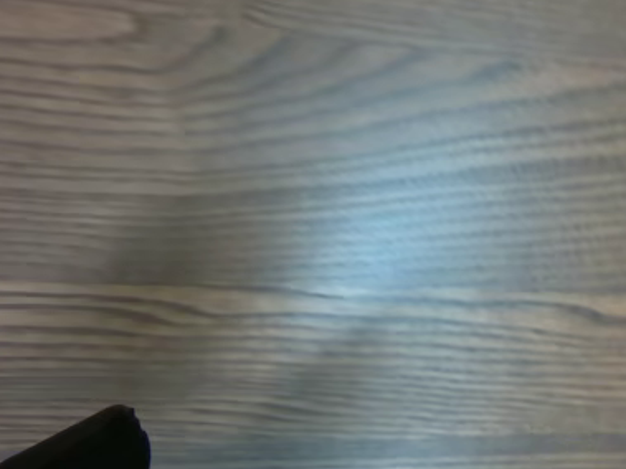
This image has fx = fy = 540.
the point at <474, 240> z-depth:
26.0 cm
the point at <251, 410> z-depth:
25.2 cm
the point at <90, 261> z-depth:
25.4 cm
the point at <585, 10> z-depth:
27.0 cm
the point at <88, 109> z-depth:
25.8 cm
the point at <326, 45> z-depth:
26.4 cm
